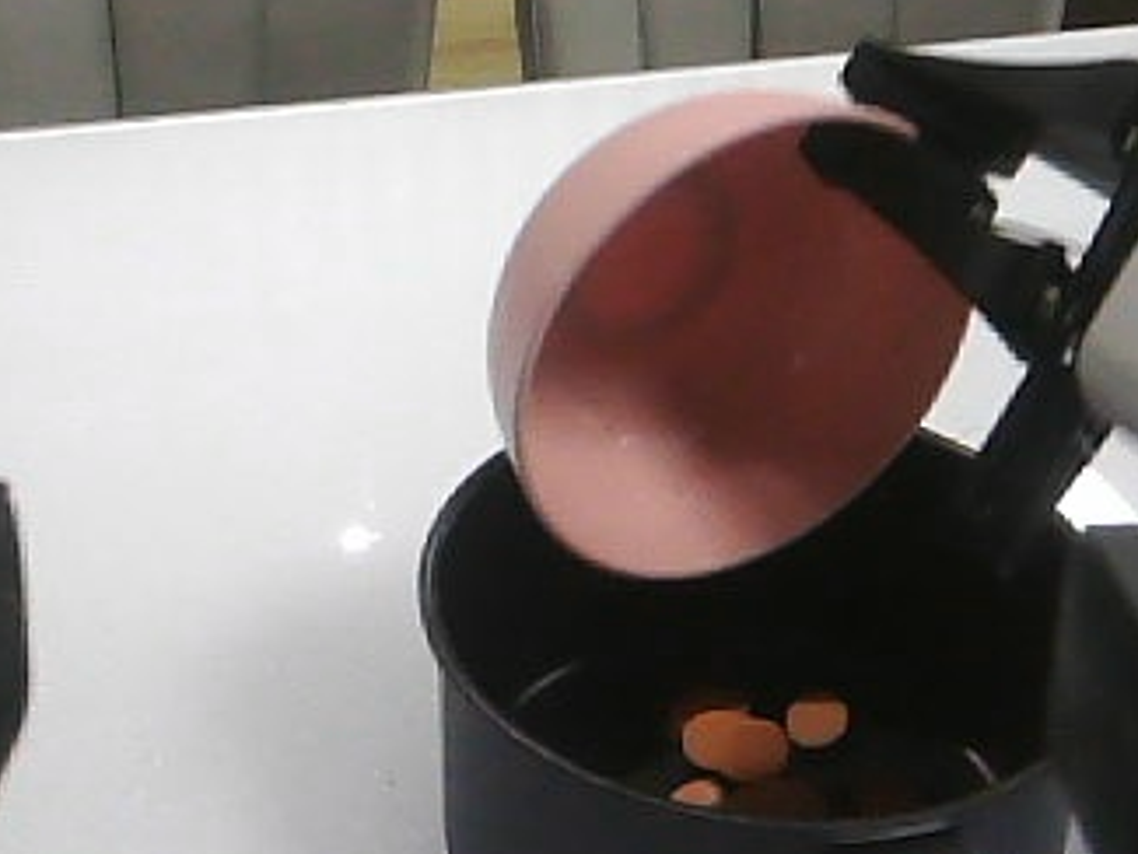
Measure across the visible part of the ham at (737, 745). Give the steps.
Actual size ≈ 2.9 cm
Edges: (684, 745), (789, 745)
Size in pixels = 789 - 684 = 105 px
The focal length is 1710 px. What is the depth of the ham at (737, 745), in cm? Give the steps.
Distance = focal length · actual size / size in pixels = 1710 · 2.9 / 105 = 47.2 cm
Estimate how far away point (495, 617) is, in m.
0.477
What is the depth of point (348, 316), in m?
0.719
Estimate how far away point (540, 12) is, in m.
1.307
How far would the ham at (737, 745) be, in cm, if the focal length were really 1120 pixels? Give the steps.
Distance = focal length · actual size / size in pixels = 1120 · 2.9 / 105 = 30.9 cm
